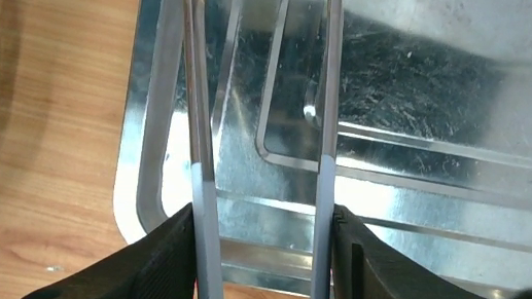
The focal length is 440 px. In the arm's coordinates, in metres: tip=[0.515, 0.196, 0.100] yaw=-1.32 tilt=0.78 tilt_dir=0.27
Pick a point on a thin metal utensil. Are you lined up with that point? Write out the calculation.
Thin metal utensil: pixel (208, 258)
Going straight down, the gripper lands at: (275, 183)
Error right in the picture ≈ -0.016 m
Error up in the picture ≈ -0.008 m
Picture right, in the arm's axes = (cos(yaw), sin(yaw)) = (cos(-1.32), sin(-1.32)) = (0.248, -0.969)
Picture up, in the arm's axes = (-sin(yaw), cos(yaw)) = (0.969, 0.248)
Move = error right * picture right + error up * picture up = -0.016 * (0.248, -0.969) + (-0.008) * (0.969, 0.248) = (-0.012, 0.014) m
Target = tip + move = (0.515, 0.196) + (-0.012, 0.014) = (0.503, 0.210) m
Distance to move = sqrt((-0.012)^2 + 0.014^2) = 0.018 m
Lined up (within 0.02 m)? 0.018 < 0.02, so yes
